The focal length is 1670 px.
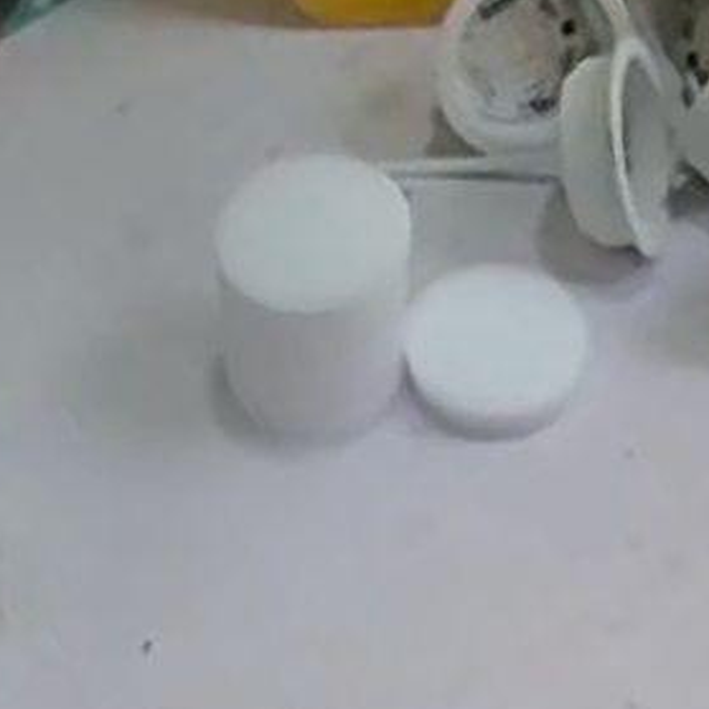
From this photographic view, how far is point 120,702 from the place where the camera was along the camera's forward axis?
49.3 cm

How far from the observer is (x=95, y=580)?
1.693 ft

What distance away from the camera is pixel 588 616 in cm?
50.1

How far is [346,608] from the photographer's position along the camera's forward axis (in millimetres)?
506

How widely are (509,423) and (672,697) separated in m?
0.108

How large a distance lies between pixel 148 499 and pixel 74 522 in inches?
0.95

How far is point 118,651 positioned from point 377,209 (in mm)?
157

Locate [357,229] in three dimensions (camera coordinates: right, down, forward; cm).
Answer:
(0.1, -3.8, 52.2)

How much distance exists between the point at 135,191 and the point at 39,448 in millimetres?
123

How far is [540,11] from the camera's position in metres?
0.616

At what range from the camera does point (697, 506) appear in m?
0.524

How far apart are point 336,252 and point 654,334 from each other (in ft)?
0.393

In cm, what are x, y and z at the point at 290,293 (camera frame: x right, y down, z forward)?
(-1.9, -1.8, 51.5)

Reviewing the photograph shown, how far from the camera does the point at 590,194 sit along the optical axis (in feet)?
1.825

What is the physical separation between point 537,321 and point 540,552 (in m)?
0.087

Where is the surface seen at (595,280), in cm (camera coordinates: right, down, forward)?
(8.4, -2.5, 58.4)

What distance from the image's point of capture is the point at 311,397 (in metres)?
0.551

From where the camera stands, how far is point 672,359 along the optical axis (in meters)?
0.558
